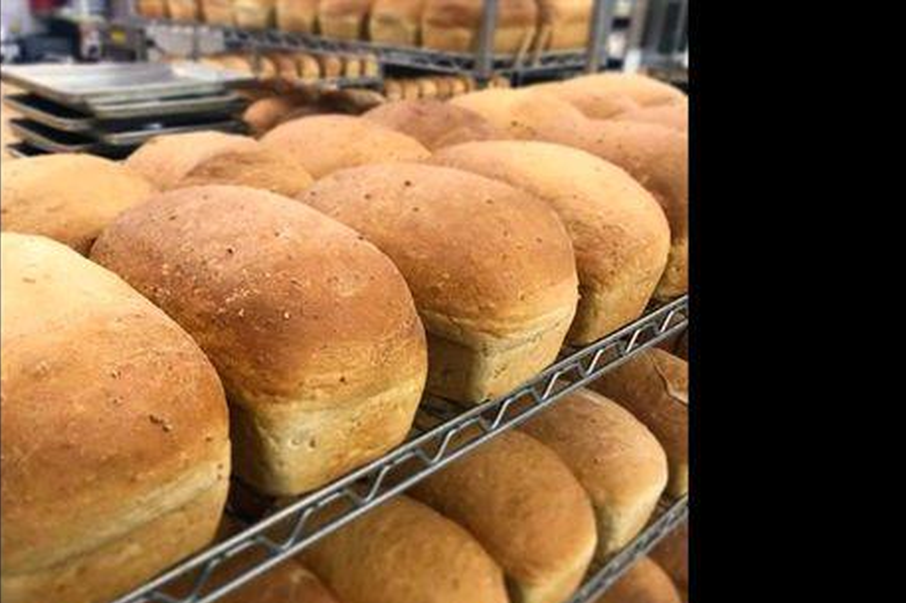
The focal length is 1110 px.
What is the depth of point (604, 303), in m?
1.45
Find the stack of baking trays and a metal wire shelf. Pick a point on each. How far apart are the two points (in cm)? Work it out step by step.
Stack of baking trays: at (117, 105), depth ≈ 206.2 cm
Metal wire shelf: at (372, 48), depth ≈ 285.6 cm
Difference across the image ≈ 58.5 cm
Depth difference = 285.6 - 206.2 = 79.4 cm
Distance = sqrt(difference across the image^2 + depth difference^2) = sqrt(58.5^2 + 79.4^2) = 98.6 cm
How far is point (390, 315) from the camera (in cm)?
123.7
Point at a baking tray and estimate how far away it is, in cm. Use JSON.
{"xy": [119, 82], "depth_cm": 223.3}
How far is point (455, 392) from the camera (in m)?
1.36
